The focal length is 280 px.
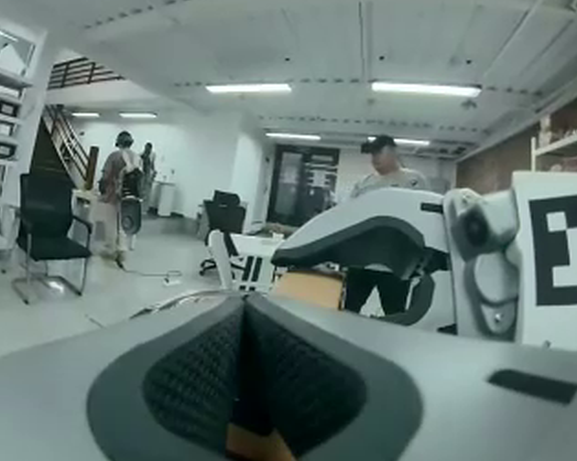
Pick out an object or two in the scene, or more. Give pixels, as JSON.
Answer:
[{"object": "handle", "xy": [257, 449]}]

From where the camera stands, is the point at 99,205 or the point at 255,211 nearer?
the point at 99,205

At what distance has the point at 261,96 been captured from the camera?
13.424ft

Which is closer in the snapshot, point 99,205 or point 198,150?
point 99,205

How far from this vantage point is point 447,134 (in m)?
4.680

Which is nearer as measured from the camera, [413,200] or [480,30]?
[413,200]

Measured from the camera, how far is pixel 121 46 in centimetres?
259.5

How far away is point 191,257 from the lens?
368.6cm

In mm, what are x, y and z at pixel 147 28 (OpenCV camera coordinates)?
(-1389, -1996, 2038)

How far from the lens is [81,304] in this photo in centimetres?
180.5

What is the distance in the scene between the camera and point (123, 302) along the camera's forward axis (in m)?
2.060

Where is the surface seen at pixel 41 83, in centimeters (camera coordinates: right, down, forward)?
(-263.5, -146.2, 194.1)

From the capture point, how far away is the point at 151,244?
3806 millimetres

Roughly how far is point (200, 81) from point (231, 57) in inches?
41.89

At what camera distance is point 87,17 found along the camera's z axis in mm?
1922

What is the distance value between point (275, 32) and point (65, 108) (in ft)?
15.707

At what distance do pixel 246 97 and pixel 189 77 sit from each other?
3.342 feet

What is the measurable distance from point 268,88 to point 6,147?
2.887 meters
